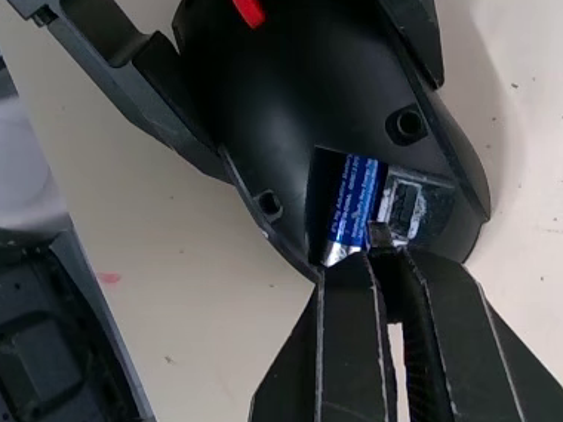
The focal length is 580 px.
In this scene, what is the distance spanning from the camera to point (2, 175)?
368 millimetres

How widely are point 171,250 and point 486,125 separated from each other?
10.7 cm

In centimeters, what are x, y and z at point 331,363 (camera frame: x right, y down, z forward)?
(0.6, 1.8, 6.6)

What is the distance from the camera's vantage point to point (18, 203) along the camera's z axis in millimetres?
369

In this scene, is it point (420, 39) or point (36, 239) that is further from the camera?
point (36, 239)

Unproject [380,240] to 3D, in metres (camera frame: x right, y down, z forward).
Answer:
(0.019, 0.006, 0.108)

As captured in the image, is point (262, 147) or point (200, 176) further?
point (200, 176)

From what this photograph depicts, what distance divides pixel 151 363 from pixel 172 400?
0.01 metres

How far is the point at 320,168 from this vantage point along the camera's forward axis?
14.2 centimetres

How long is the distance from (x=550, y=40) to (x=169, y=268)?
0.441ft

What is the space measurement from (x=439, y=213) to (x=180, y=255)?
0.302 feet

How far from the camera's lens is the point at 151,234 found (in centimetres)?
19.7

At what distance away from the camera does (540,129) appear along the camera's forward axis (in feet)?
0.49

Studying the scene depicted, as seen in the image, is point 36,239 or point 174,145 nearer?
point 174,145

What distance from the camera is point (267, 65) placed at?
142mm

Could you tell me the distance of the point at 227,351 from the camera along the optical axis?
0.634ft

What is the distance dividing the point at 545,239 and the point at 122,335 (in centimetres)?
14.4

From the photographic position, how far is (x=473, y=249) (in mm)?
159

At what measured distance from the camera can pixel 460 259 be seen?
0.480 ft

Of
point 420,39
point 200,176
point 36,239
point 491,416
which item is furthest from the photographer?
point 36,239

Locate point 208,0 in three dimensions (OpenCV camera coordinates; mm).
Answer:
(-19, -55, 153)

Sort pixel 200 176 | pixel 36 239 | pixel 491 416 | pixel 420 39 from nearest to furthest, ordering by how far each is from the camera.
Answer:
pixel 491 416 → pixel 420 39 → pixel 200 176 → pixel 36 239

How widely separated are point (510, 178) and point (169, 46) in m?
0.10
